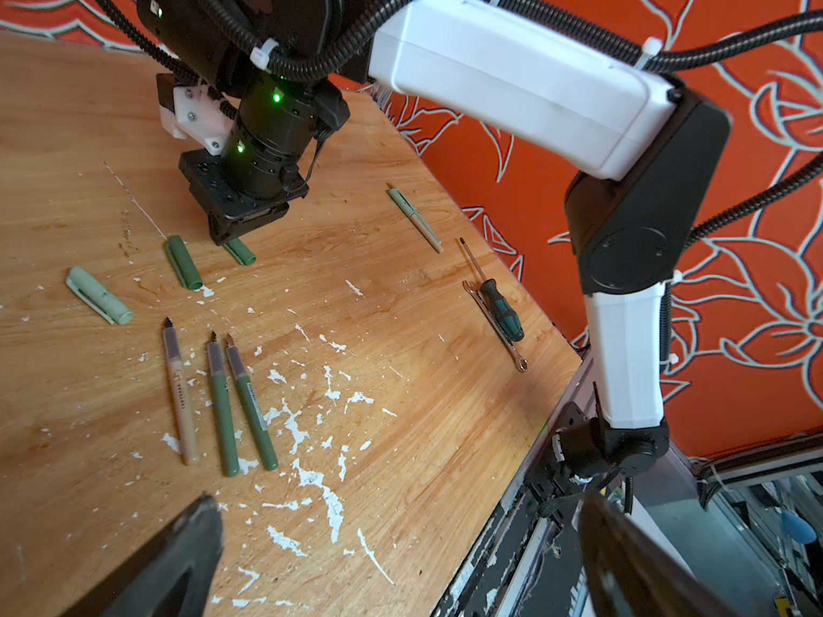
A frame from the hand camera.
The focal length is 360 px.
Is the pale green pen cap @ (98, 288) less than 50 cm from where the fingers end? Yes or no?
yes

Is the dark green pen cap @ (183, 262) less than 10 cm from where the fingers end? Yes or no?
no

